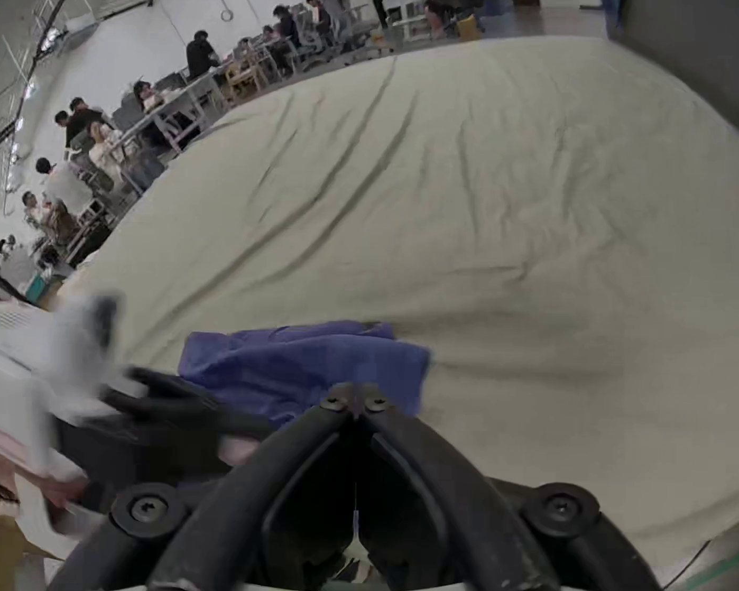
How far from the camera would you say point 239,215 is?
0.540 metres

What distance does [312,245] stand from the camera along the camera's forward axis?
414mm

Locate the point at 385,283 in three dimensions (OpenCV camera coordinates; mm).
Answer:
(18, -14, 338)

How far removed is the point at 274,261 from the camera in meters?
0.422

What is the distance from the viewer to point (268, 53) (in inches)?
144.21

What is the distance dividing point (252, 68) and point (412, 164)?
5.353 meters

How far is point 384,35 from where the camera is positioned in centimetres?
317.4

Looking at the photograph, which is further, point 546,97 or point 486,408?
point 546,97

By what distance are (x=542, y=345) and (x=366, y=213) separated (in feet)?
0.941

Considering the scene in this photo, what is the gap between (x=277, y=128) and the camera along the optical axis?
0.789 metres

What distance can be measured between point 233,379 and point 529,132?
548 millimetres

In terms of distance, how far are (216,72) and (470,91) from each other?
2264 millimetres

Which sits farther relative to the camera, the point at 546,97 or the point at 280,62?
the point at 280,62

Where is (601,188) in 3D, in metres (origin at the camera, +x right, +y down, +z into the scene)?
(0.310, -0.130, 0.304)

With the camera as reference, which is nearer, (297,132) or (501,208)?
(501,208)

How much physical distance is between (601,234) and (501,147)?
222mm

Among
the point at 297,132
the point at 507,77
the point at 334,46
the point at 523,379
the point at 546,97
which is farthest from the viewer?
the point at 334,46

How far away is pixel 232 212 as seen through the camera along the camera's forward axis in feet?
1.834

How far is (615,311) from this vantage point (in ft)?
0.748

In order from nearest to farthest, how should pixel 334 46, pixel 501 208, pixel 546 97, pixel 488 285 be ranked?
pixel 488 285, pixel 501 208, pixel 546 97, pixel 334 46

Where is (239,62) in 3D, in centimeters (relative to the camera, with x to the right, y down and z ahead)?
(-221.6, -396.9, 376.7)

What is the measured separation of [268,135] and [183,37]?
28.975 ft

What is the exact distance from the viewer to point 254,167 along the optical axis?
658 millimetres
